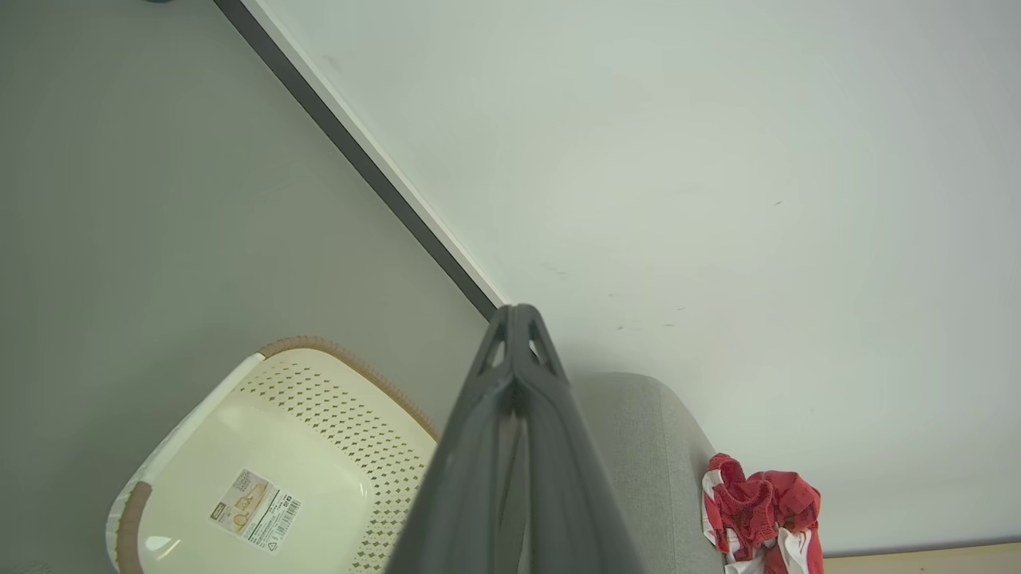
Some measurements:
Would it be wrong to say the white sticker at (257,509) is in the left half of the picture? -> no
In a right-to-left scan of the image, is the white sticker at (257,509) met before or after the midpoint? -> after
